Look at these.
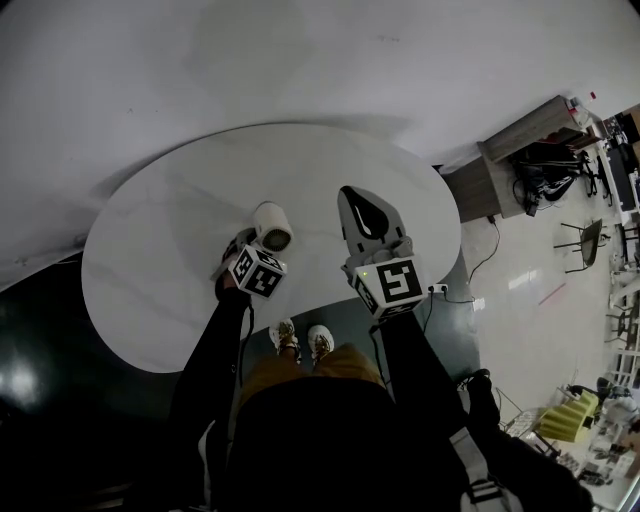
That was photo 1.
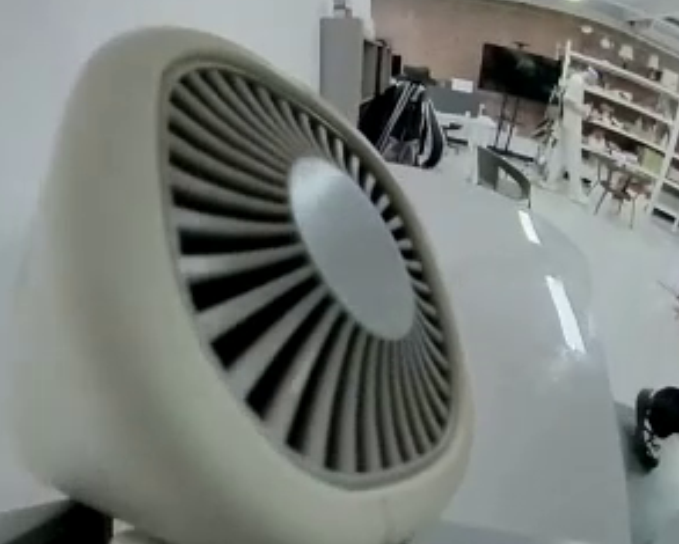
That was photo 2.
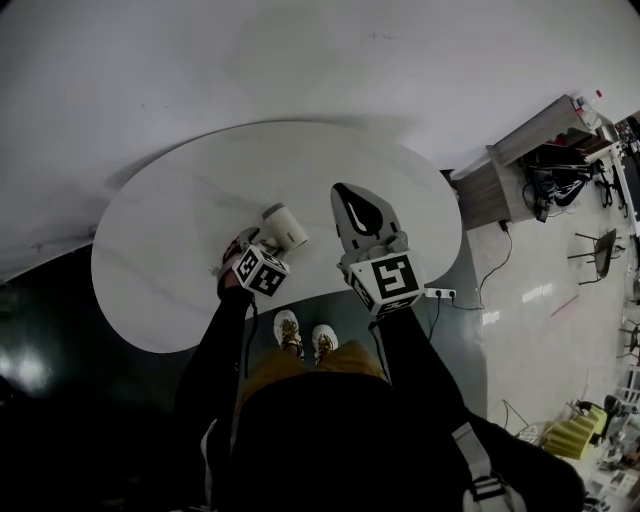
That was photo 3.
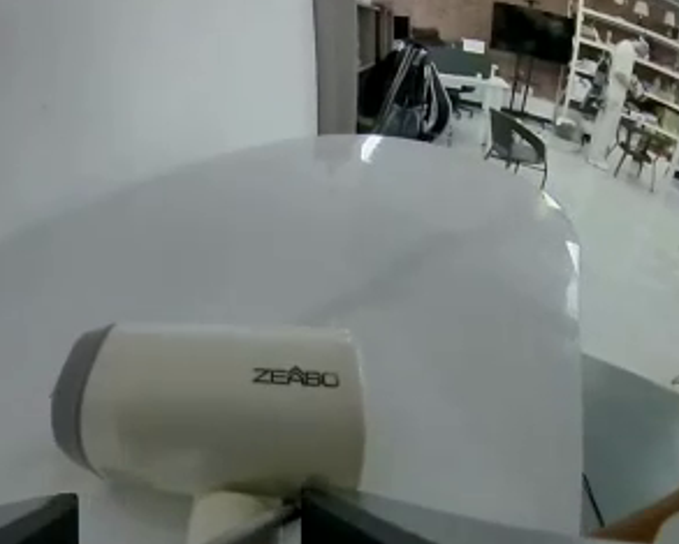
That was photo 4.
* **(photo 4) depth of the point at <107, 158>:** 389 mm
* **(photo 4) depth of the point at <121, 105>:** 394 mm
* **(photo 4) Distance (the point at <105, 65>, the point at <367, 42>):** 946 mm
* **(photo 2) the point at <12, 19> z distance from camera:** 200 mm
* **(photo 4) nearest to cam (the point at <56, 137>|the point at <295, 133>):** the point at <56, 137>
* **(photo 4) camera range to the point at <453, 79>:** 2576 mm
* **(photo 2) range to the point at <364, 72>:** 1142 mm
